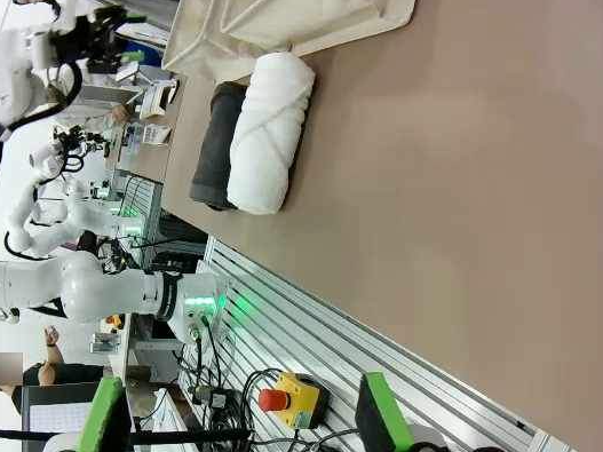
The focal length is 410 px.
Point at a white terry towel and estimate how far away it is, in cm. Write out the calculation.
Location: (263, 147)
Opposite edges: (237, 124), (298, 139)
Apparent span = √((298 − 237)² + (139 − 124)²) = 63 px
Real span ≈ 8.3 cm
Depth = focal length × real span ÷ apparent span = 410 × 8.3 ÷ 63 = 54.0 cm
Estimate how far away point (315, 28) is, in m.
0.44
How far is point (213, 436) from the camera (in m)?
0.74
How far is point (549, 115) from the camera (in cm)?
23.4
